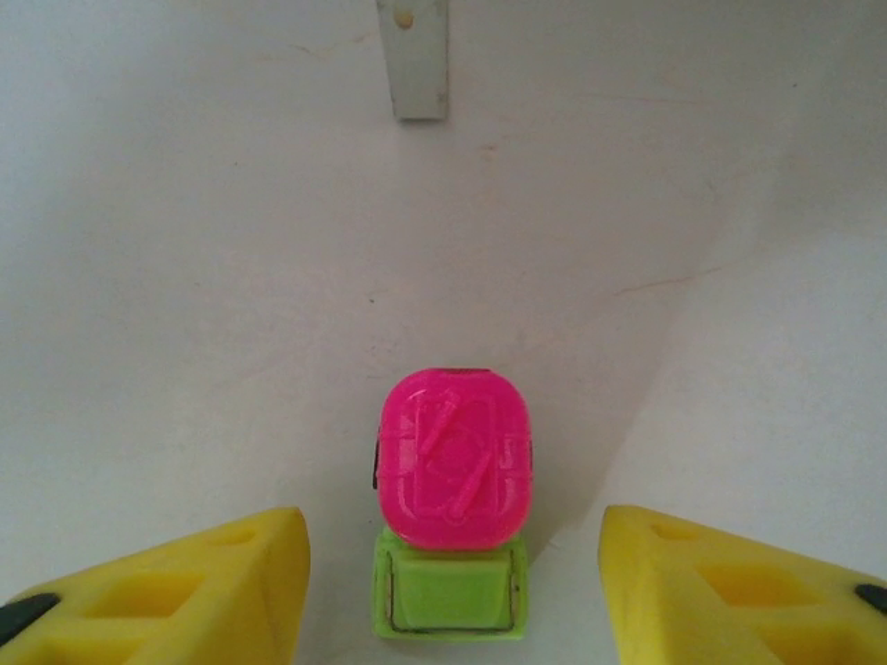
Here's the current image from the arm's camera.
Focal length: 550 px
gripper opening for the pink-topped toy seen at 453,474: 0.024 m
